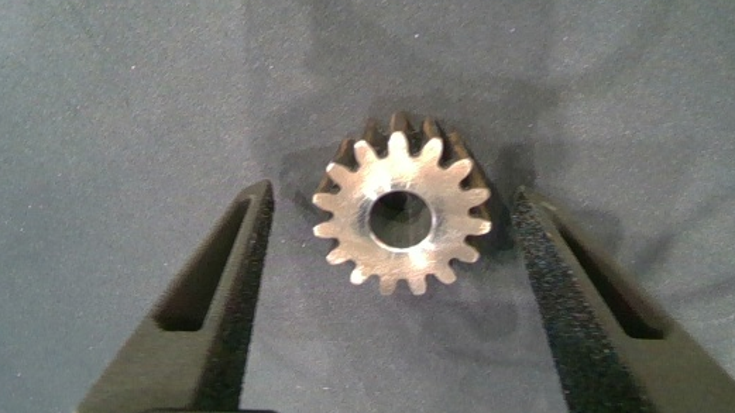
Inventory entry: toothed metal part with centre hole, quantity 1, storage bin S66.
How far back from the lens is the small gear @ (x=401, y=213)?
12.7 cm

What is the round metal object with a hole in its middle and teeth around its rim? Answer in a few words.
A gear

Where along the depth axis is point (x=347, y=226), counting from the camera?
11.3 cm

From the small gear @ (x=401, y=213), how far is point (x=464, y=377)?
6.9 cm

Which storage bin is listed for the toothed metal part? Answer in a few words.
Bin S66

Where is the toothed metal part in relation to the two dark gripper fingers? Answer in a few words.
Between them

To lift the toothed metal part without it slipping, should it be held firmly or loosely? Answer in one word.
Firmly

